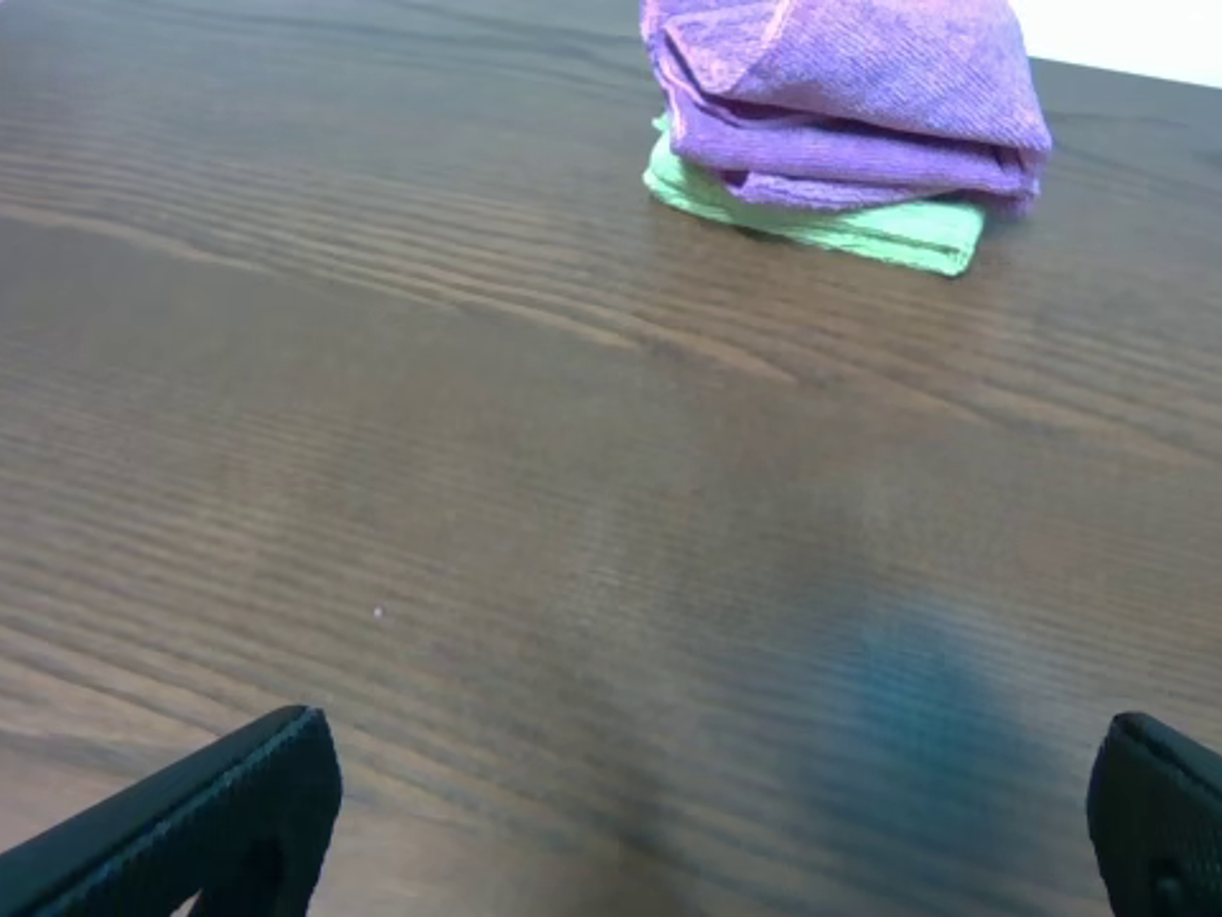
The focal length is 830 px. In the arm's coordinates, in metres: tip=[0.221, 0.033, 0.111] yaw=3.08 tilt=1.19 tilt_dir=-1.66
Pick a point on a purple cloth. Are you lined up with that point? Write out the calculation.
Purple cloth: pixel (849, 103)
Going straight down, the gripper lands: below the picture
Offset right in the picture ≈ 0.056 m
Offset up in the picture ≈ 0.262 m
Picture right, in the arm's axes = (cos(yaw), sin(yaw)) = (cos(3.08), sin(3.08)) = (-0.998, 0.062)
Picture up, in the arm's axes = (-sin(yaw), cos(yaw)) = (-0.062, -0.998)
Move = offset right × picture right + offset up × picture up = 0.056 × (-0.998, 0.062) + 0.262 × (-0.062, -0.998) = (-0.072, -0.258) m
New position = tip + move = (0.221, 0.033) + (-0.072, -0.258) = (0.149, -0.225) m
Length of the move = √((-0.072)² + (-0.258)²) = 0.268 m
Lined up (within 0.02 m)? 0.268 ≥ 0.02, so no
